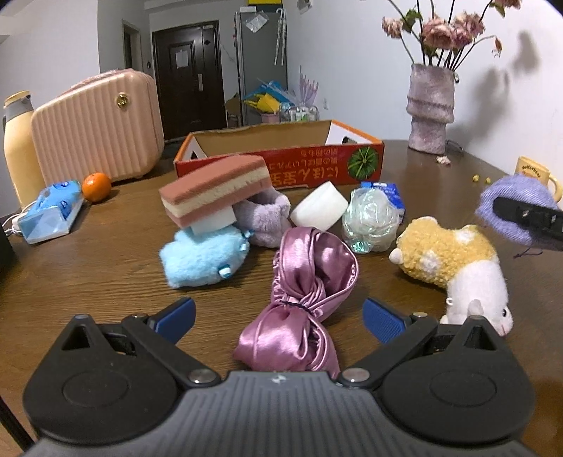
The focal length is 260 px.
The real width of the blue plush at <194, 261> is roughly 47 mm.
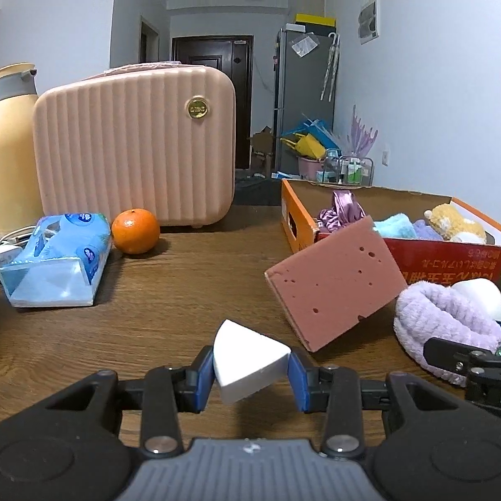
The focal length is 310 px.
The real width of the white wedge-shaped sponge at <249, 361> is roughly 32 mm.
